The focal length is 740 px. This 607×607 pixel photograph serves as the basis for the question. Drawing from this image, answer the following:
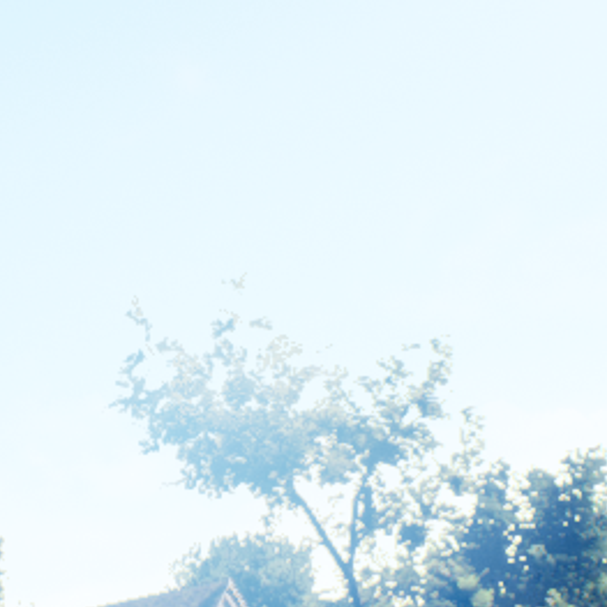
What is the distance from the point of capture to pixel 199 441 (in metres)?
39.6

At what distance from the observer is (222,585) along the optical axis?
1658 inches

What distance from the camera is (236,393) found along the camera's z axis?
111 ft

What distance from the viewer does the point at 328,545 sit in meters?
36.6

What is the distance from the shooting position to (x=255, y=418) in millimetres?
36163

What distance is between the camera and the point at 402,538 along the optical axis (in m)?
36.9
